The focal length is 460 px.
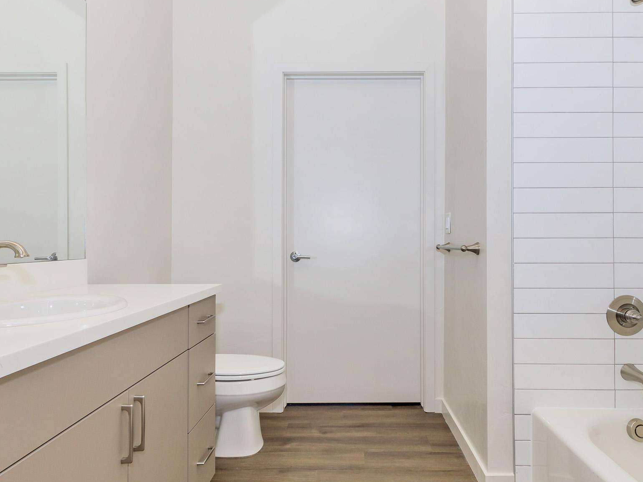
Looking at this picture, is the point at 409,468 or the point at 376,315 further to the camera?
the point at 376,315

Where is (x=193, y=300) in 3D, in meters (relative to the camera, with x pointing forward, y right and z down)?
(1.46, -0.39, 0.18)

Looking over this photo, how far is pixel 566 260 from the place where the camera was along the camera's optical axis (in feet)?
5.25

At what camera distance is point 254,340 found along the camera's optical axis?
2550 mm

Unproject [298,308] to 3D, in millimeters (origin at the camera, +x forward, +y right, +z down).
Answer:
(2627, -123, 383)

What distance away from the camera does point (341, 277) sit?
103 inches

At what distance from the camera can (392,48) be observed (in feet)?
8.17

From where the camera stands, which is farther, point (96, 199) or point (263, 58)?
point (263, 58)

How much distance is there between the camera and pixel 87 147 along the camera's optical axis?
69.5 inches

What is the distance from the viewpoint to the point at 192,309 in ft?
4.88

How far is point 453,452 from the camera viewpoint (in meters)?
1.99

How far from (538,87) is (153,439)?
167cm

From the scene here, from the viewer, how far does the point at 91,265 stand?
5.98 ft

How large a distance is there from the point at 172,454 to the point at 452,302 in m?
1.48

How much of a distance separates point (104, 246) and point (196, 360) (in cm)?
72

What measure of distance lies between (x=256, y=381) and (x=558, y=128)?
1555 mm

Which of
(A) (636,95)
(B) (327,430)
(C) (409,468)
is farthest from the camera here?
(B) (327,430)

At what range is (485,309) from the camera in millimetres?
1660

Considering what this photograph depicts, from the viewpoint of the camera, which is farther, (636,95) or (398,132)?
(398,132)

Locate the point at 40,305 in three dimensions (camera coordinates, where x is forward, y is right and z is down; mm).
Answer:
(1334, -766, 180)

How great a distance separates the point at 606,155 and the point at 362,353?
1606 millimetres

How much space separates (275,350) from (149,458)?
1.37 meters

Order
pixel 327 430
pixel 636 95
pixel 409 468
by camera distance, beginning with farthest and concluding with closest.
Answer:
1. pixel 327 430
2. pixel 409 468
3. pixel 636 95
